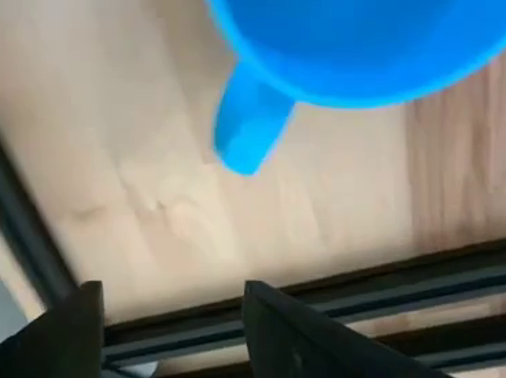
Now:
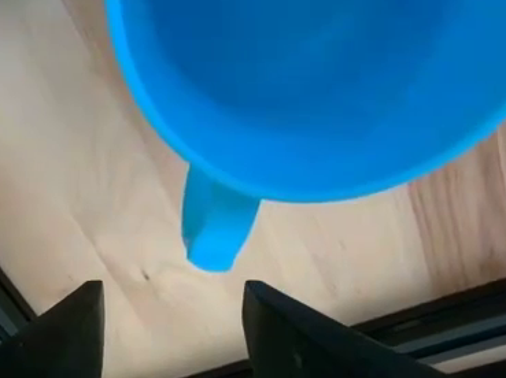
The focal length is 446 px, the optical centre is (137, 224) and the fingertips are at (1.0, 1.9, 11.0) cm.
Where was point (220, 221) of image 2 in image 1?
[252, 129]
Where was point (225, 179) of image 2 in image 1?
[272, 80]
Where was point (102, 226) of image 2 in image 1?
[128, 154]
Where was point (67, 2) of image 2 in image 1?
out of view
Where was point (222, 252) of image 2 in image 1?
[250, 156]
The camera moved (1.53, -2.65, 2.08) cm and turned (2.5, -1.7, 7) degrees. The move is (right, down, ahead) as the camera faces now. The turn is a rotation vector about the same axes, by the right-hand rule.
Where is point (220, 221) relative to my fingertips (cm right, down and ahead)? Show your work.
In image 1: (252, 129)
Lens distortion: small
With the camera's turn undone = (252, 129) rotated by (-2.5, 1.7, -7) degrees = (254, 134)
Shift in y = 134 - 221 = -87 px
Pixels from centre = 134 - 224 = -90 px
Depth = (focal length * move down - pixels from centre * move ahead) / shift = (446 * (-2.65) - (-90) * 2.08) / (-87) = (-1181.9 - (-187.2)) / (-87) = -994.7 / (-87) = 11.4 cm
Right of the camera = (x - centre x) * depth / focal length = (220 - 137) * 11.4 / 446 = 2.1 cm
Down from the camera = (y - centre y) * depth / focal length = (221 - 224) * 11.4 / 446 = -0.1 cm
Offset = (right, down, depth) - fingertips = (2.1, -0.1, 11.4) - (1.0, 1.9, 11.0) = (1.1, -2.0, 0.4) cm
Between the fingers? maybe
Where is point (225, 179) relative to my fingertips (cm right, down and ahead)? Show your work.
In image 1: (272, 80)
Lens distortion: small
With the camera's turn undone = (272, 80) rotated by (-2.5, 1.7, -7) degrees = (267, 84)
Shift in y = 84 - 179 = -95 px
Pixels from centre = 84 - 224 = -140 px
Depth = (focal length * move down - pixels from centre * move ahead) / shift = (446 * (-2.65) - (-140) * 2.08) / (-95) = (-1181.9 - (-291.2)) / (-95) = -890.7 / (-95) = 9.4 cm
Right of the camera = (x - centre x) * depth / focal length = (225 - 137) * 9.4 / 446 = 1.9 cm
Down from the camera = (y - centre y) * depth / focal length = (179 - 224) * 9.4 / 446 = -0.9 cm
Offset = (right, down, depth) - fingertips = (1.9, -0.9, 9.4) - (1.0, 1.9, 11.0) = (0.9, -2.8, -1.6) cm
Between the fingers? no
